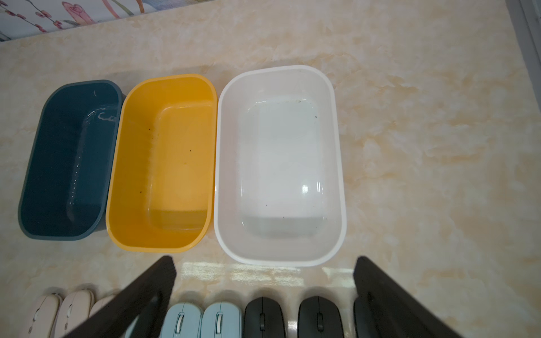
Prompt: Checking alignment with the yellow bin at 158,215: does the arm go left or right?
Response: Left

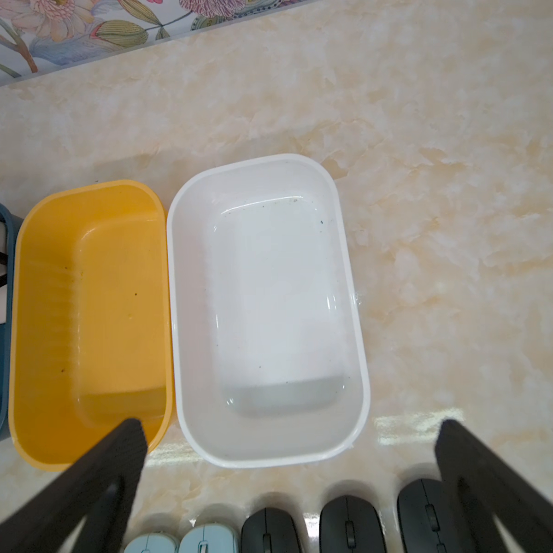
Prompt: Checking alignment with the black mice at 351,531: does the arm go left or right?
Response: Right

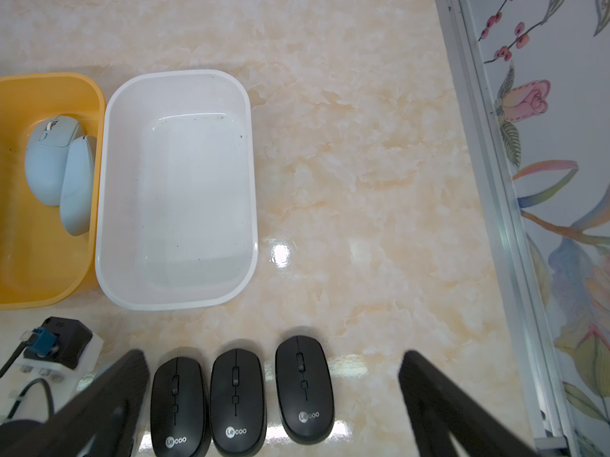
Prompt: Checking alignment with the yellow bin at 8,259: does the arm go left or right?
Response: Left

